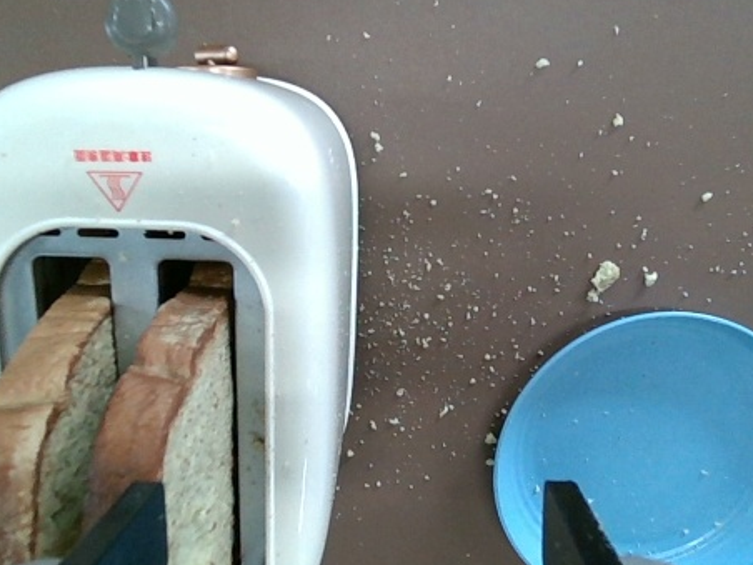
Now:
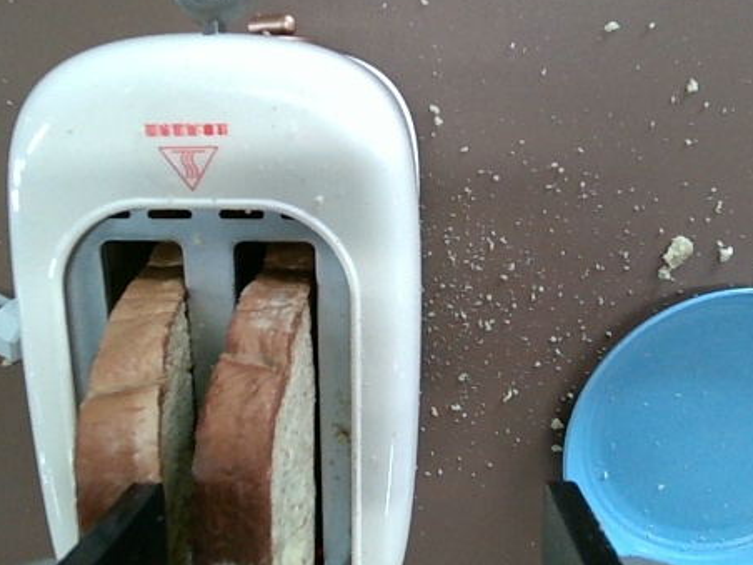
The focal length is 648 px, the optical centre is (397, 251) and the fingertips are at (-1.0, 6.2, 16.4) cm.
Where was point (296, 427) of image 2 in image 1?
[201, 436]
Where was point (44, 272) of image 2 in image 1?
out of view
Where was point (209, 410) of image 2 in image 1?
[107, 418]
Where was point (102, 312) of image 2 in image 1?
[32, 324]
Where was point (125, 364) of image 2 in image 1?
[29, 381]
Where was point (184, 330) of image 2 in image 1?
[104, 347]
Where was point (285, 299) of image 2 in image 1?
[198, 315]
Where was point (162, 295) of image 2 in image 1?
[83, 314]
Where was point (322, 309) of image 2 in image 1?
[240, 324]
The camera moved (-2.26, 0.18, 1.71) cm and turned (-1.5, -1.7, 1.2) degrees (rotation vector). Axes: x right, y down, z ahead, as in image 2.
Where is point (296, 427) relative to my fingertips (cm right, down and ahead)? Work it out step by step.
Match in image 1: (201, 436)
Lens distortion: small
With the camera's turn undone = (201, 436) rotated by (1.5, 1.7, -1.2) degrees = (227, 420)
Disparity in x = 227 − 296 = -69 px
Pixels from centre = 227 − 397 = -170 px
Depth = (focal length × move right − pixels from centre × move ahead) ÷ disparity = (648 × (-2.26) − (-170) × 1.71) ÷ (-69) = (-1464.48 − (-290.7)) ÷ (-69) = -1173.78 ÷ (-69) = 17.0 cm
Right of the camera = (x − centre x) × depth ÷ focal length = (296 − 397) × 17.0 ÷ 648 = -2.6 cm
Down from the camera = (y − centre y) × depth ÷ focal length = (427 − 251) × 17.0 ÷ 648 = 4.6 cm
From the fingertips = (right, down, depth) − fingertips = (-2.6, 4.6, 17.0) − (-1.0, 6.2, 16.4) = (-1.6, -1.6, 0.6) cm
Between the fingers? maybe
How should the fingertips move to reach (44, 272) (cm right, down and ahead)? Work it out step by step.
Match in image 1: out of view, so can't triangulate
Depth by eye ≈ 19.6 cm
Right of the camera = (x − centre x) × depth ÷ focal length = (44 − 397) × 19.6 ÷ 648 = -10.7 cm
Down from the camera = (y − centre y) × depth ÷ focal length = (272 − 251) × 19.6 ÷ 648 = 0.6 cm
From the fingertips = (right, down, depth) − fingertips = (-10.7, 0.6, 19.6) − (-1.0, 6.2, 16.4) = (-9.7, -5.6, 3.2) cm
Between the fingers? no
